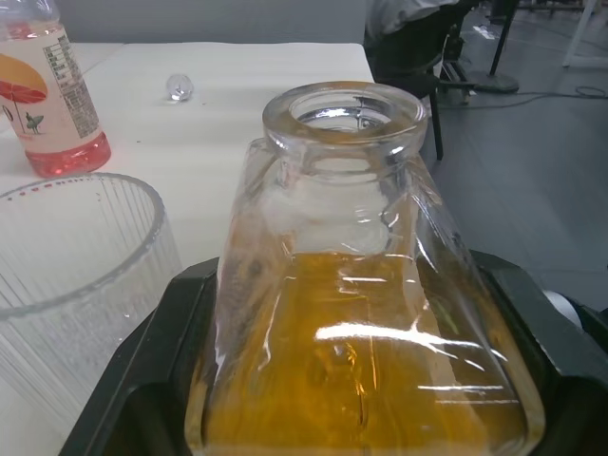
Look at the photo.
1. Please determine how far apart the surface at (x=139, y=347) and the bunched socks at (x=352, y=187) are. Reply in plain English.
I don't see any bunched socks in this image.
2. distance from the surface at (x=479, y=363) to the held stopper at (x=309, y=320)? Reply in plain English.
I don't see any held stopper in this image.
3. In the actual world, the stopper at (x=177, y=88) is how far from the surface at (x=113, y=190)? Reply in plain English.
The stopper at (x=177, y=88) and the surface at (x=113, y=190) sit about 33.3 centimetres from each other.
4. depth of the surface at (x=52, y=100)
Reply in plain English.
Seen from the camera, the surface at (x=52, y=100) lies at a depth of 27.9 centimetres.
